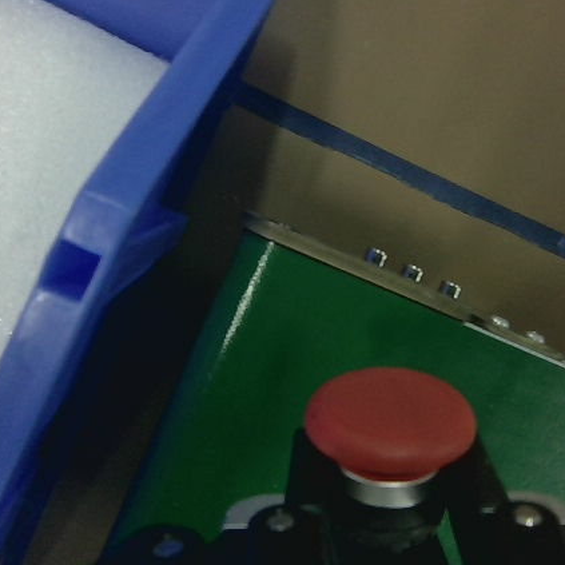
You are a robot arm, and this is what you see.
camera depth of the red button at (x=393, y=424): 14.4 centimeters
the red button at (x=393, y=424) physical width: 4.0 centimeters
